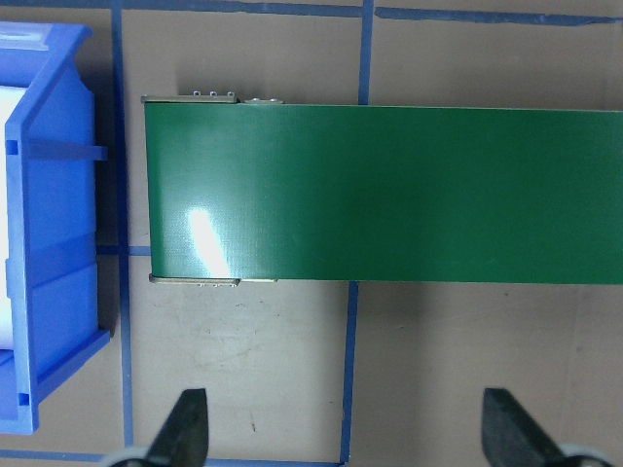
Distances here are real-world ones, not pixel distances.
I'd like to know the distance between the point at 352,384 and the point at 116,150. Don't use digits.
Three hundred forty-six millimetres
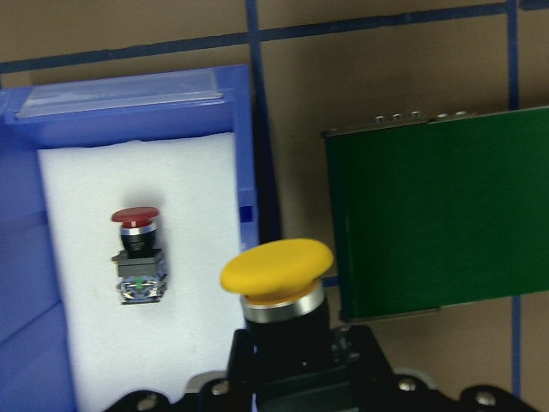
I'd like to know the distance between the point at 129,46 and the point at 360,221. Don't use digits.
Two hundred fifty-nine millimetres
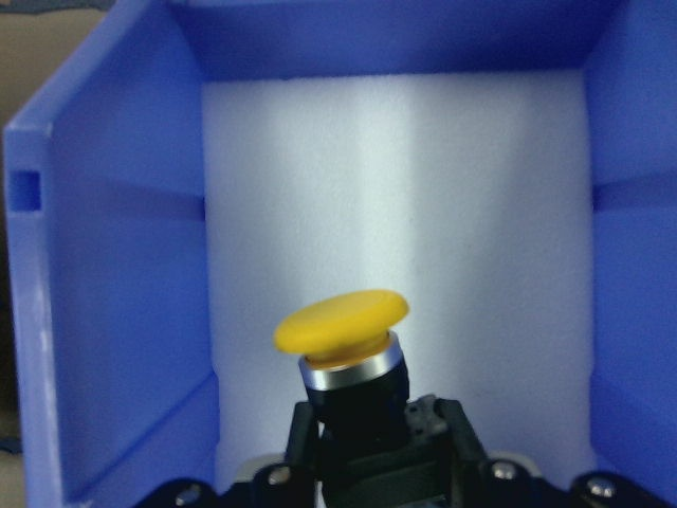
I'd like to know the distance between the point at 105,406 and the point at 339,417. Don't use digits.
Sixty-eight millimetres
